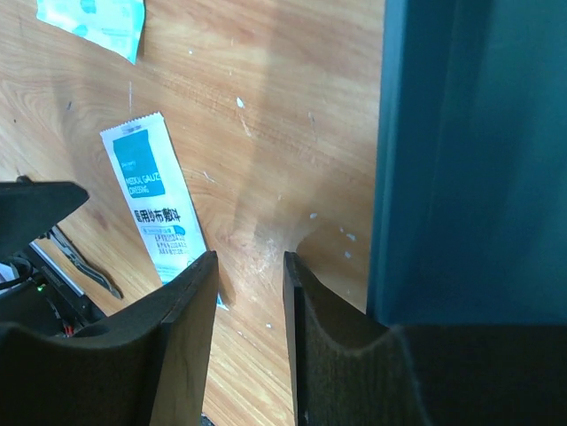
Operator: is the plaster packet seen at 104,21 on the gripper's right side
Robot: No
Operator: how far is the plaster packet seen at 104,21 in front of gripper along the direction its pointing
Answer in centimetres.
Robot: Approximately 8.8 centimetres
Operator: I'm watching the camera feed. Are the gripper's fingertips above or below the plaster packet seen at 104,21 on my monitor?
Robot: Below
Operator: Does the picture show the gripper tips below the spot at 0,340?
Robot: No
